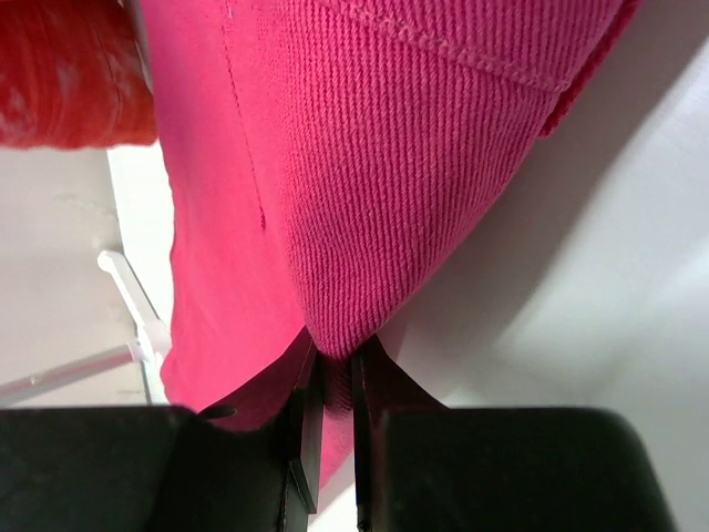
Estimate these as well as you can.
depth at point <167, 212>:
0.385 meters.
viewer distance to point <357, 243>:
0.100 meters.
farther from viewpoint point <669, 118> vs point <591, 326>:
Point <591, 326>.
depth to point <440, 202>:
0.093 meters.
